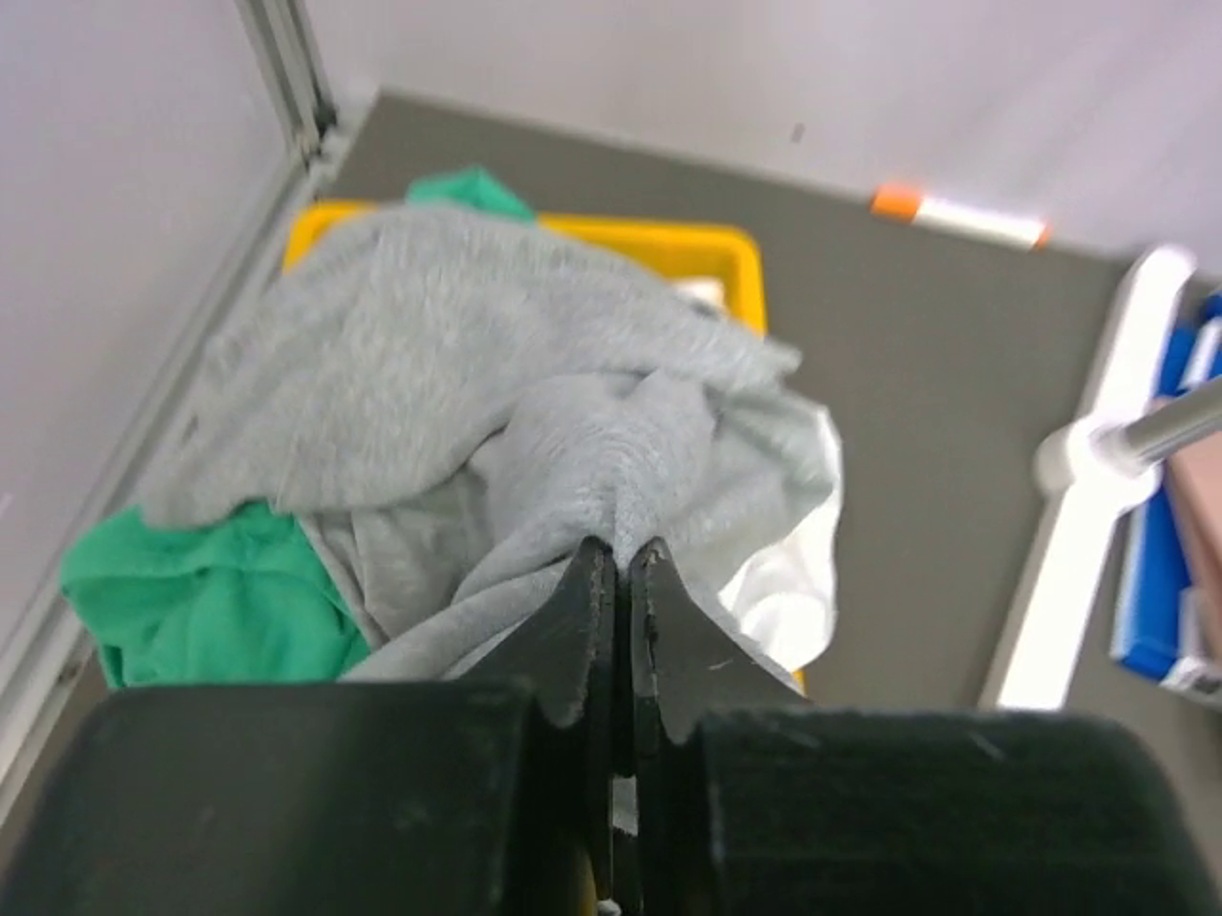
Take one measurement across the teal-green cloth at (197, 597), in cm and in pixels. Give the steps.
True span ≈ 8.6 cm
Endpoints: (73, 605), (334, 589)
Span in the image = √((334 - 73)² + (605 - 589)²) = 261 px
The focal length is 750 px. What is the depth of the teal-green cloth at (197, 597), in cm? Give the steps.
Depth = focal length × true span / span in the image = 750 × 8.6 / 261 = 24.7 cm
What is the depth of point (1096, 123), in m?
0.45
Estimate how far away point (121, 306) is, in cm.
41.1
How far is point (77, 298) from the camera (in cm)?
38.0
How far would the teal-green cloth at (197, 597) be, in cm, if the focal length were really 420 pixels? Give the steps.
Depth = focal length × true span / span in the image = 420 × 8.6 / 261 = 13.8 cm
